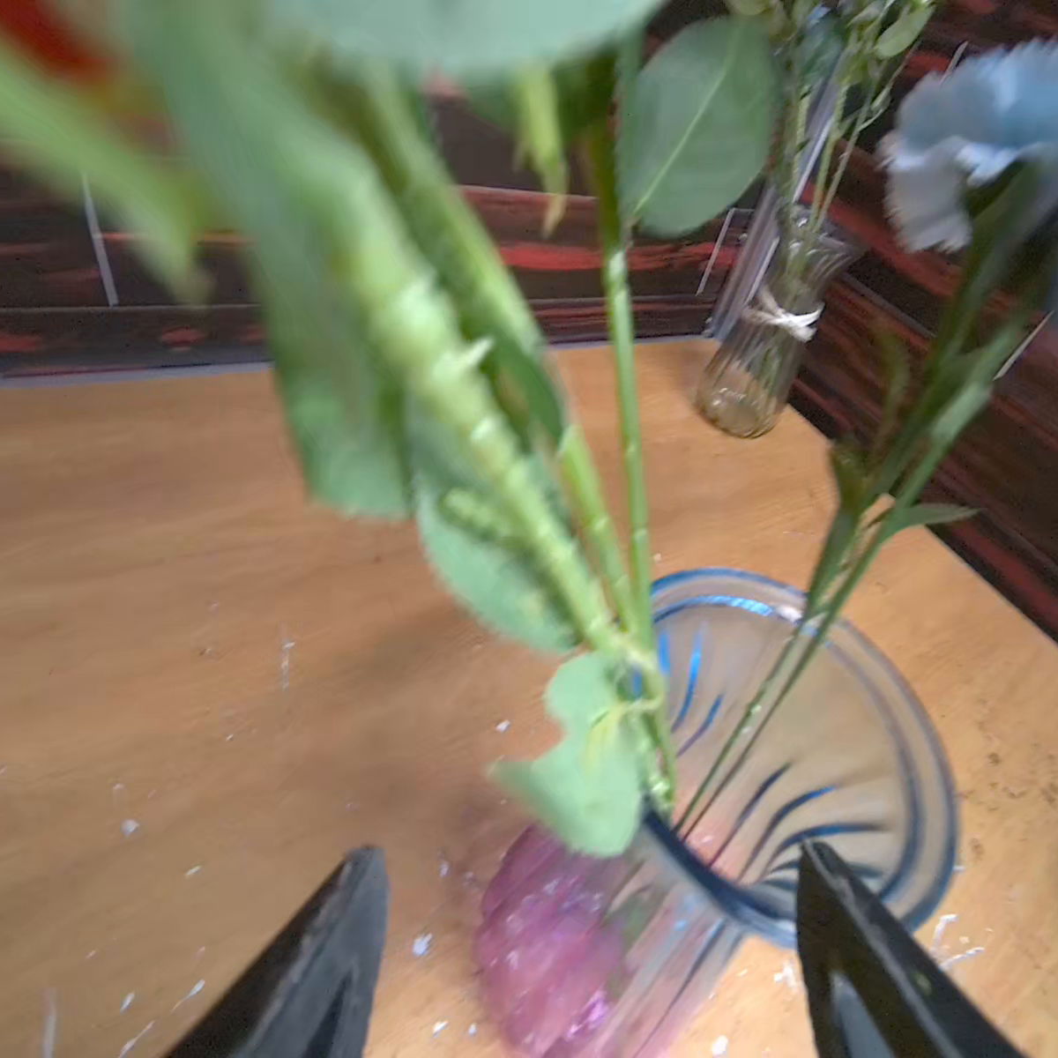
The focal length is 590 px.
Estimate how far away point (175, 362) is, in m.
0.516
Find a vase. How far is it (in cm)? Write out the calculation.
Position in the image: (754, 365)
Opposite edges: (744, 307), (806, 343)
Size in the image = √((806 - 744)² + (343 - 307)²) = 72 px
Actual size ≈ 7.7 cm
Depth = focal length · actual size / size in the image = 590 · 7.7 / 72 = 63.1 cm
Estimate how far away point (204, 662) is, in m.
0.347
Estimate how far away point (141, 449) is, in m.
0.440
